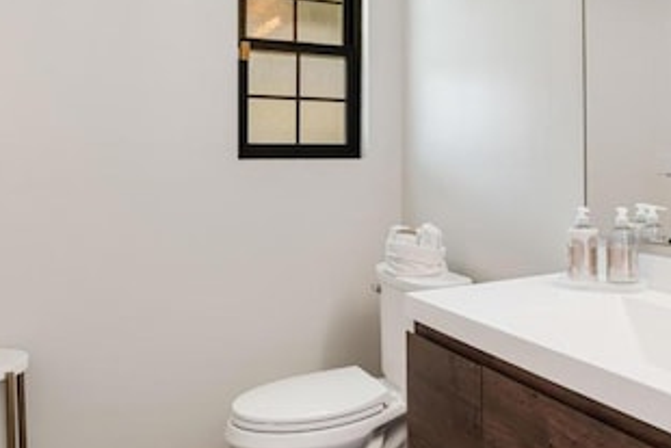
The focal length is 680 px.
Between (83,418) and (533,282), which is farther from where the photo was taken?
(83,418)

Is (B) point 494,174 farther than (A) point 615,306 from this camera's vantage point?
Yes

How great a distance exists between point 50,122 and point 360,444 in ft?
4.79

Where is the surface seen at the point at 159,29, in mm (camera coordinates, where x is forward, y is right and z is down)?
(2531, -610, -701)

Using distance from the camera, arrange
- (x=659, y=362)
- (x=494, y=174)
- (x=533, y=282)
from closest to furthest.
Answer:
1. (x=659, y=362)
2. (x=533, y=282)
3. (x=494, y=174)

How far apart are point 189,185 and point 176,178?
50mm

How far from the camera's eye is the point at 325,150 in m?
2.82

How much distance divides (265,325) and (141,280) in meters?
0.48

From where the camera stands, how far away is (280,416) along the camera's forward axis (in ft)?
6.87

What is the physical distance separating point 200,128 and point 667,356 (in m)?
1.83

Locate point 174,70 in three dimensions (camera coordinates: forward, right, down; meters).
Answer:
(2.56, -0.56, -0.56)

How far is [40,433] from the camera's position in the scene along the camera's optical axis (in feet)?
8.32

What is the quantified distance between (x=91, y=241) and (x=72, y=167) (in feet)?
0.84

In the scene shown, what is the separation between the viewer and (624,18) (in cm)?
163

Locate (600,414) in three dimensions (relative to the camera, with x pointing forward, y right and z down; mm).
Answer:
(1039, 415, 297)

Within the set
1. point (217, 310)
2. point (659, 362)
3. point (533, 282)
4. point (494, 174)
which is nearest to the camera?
point (659, 362)

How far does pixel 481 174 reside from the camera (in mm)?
2288

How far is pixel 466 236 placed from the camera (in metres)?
2.40

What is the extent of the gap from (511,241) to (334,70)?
1.17 meters

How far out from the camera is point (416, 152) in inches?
109

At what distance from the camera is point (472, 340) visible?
4.55 ft

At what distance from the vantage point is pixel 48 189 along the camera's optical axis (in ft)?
8.14

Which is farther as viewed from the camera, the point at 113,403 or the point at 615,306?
the point at 113,403
